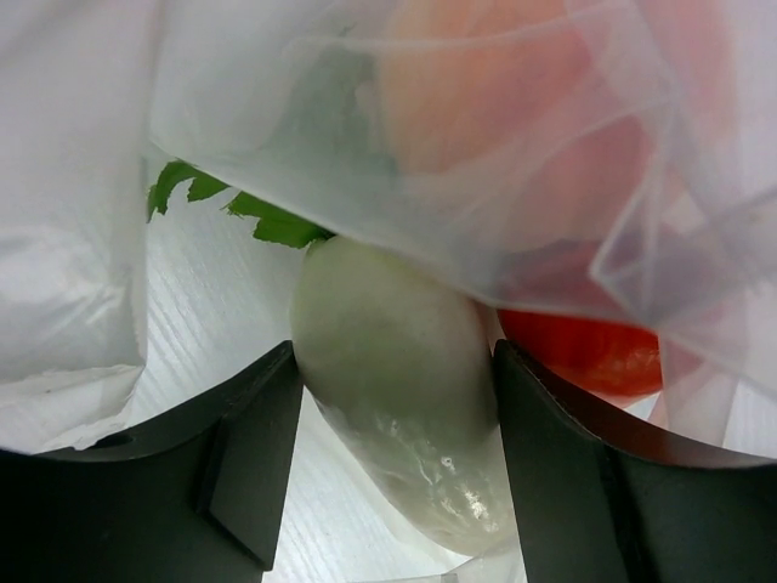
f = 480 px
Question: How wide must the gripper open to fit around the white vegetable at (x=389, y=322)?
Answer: about 0.048 metres

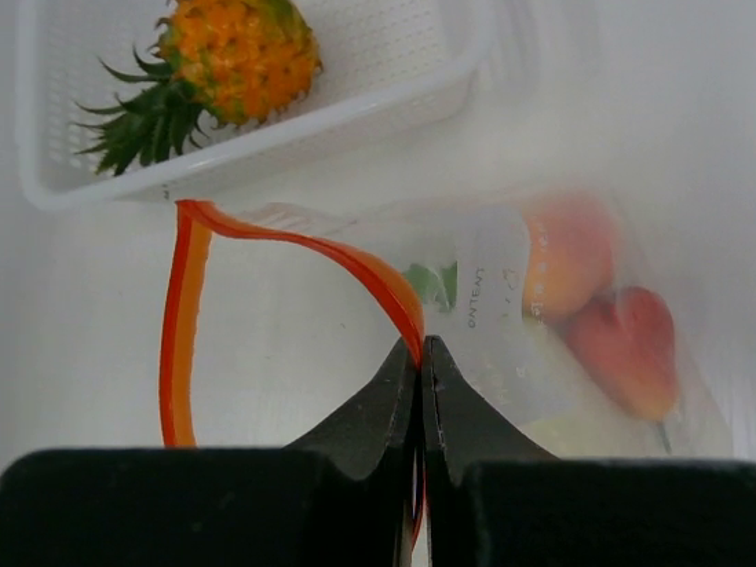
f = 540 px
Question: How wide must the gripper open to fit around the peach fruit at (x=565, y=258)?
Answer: about 0.058 metres

